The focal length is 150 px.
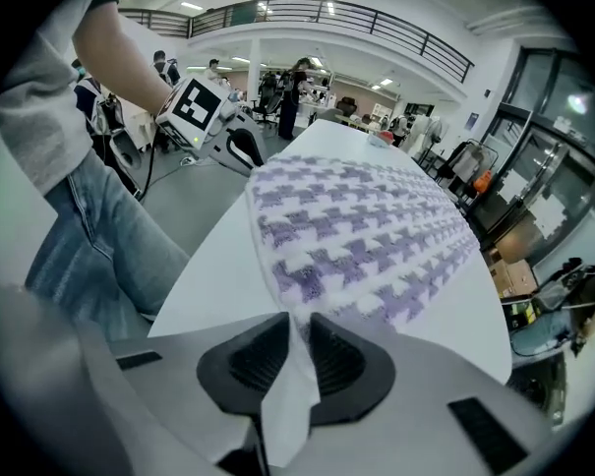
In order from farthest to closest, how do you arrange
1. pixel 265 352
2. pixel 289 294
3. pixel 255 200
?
pixel 255 200
pixel 289 294
pixel 265 352

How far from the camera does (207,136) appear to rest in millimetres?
176

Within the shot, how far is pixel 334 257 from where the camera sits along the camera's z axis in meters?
0.15

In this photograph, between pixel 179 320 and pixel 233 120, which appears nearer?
pixel 179 320

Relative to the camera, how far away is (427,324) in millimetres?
113

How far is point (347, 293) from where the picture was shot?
131 mm

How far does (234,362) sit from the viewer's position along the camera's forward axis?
0.174 ft

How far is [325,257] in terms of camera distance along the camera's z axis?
0.14m

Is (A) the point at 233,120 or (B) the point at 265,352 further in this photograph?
(A) the point at 233,120

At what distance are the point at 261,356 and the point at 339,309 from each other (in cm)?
7.4

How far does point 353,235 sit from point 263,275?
11.3 centimetres

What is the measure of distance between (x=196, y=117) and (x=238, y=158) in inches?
3.76

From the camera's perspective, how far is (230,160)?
0.720 ft

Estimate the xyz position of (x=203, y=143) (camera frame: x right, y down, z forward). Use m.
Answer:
(-0.139, -0.141, 0.179)

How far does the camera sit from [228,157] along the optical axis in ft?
0.71

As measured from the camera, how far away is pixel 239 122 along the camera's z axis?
0.666 ft

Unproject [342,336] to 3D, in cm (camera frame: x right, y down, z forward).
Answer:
(2.4, 5.2, 6.9)

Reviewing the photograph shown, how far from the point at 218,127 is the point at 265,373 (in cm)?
28.9

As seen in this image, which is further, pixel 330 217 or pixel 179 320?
pixel 330 217

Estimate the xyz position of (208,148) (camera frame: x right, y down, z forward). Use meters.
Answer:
(-0.134, -0.136, 0.189)

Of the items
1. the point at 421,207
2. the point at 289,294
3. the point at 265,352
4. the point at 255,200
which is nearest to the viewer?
the point at 265,352

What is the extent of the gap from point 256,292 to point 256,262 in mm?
30

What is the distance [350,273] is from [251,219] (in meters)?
0.12
